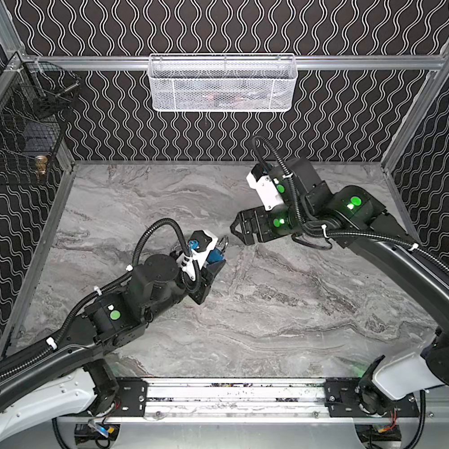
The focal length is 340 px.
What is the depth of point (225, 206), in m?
1.102
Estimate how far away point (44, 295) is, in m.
0.914
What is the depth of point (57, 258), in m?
0.984
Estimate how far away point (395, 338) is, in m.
0.839
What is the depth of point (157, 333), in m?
0.852
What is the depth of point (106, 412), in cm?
72.6
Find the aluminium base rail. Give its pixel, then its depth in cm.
(168, 400), 76.7 cm
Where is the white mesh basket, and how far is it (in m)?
(270, 90), 0.883 m
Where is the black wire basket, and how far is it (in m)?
(15, 143), 0.942 m
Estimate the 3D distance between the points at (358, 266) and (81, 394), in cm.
77.4
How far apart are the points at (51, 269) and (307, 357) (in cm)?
73.5
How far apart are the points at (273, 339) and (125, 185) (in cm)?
68.1
